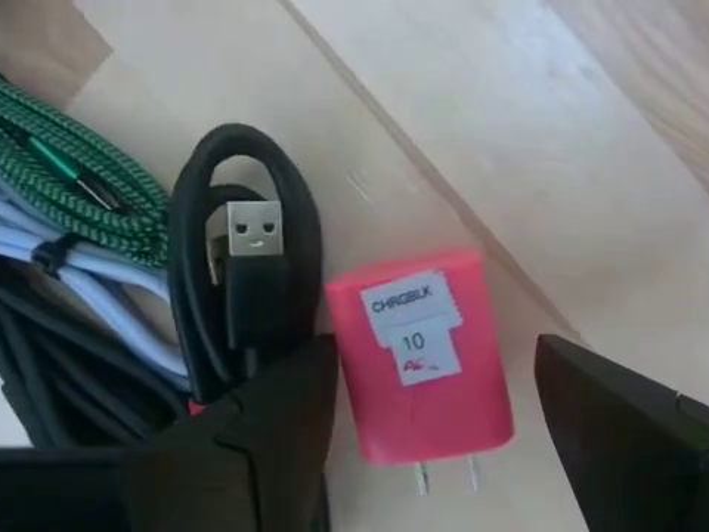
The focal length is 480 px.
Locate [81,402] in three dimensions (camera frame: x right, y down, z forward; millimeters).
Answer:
(-69, 35, 127)

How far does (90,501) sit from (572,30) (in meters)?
0.120

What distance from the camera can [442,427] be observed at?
9.3 centimetres

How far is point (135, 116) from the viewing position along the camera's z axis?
136mm

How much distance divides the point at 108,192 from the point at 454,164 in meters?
0.087

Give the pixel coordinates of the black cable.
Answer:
[238,274]

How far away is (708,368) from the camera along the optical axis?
107 mm

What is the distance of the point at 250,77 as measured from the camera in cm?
12.6

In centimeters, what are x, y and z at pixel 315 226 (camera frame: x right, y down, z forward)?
(-0.9, -0.9, 11.6)

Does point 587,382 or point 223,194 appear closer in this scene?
point 587,382

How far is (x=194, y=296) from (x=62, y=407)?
5.3cm

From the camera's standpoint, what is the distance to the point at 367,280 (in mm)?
94

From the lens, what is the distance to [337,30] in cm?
11.9

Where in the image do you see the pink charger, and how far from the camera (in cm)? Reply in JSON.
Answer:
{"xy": [418, 359], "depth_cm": 9.3}

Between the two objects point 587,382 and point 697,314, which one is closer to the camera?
point 587,382

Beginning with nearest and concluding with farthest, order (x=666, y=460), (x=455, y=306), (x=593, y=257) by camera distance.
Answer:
(x=666, y=460) → (x=455, y=306) → (x=593, y=257)

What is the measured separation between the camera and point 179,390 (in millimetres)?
127

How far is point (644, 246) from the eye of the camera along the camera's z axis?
107 mm

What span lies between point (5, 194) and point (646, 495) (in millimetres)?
152
